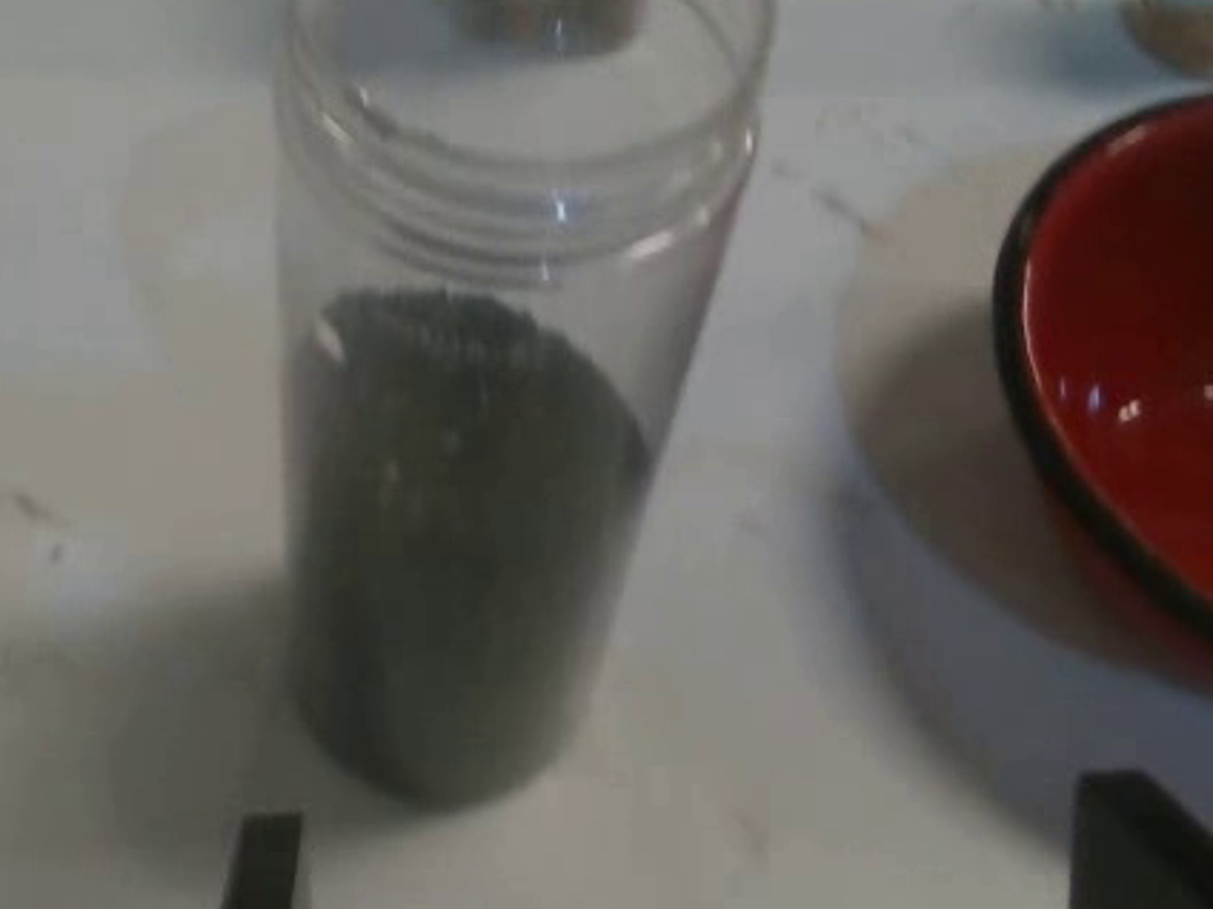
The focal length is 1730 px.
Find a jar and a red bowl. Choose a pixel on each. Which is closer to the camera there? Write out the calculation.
Jar: pixel (519, 161), depth ≈ 19.4 cm
Red bowl: pixel (1137, 255), depth ≈ 38.3 cm
Comparison: 19.4 < 38.3
Answer: jar
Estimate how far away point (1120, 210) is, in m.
0.373
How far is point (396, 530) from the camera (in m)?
0.258
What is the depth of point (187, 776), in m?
0.342
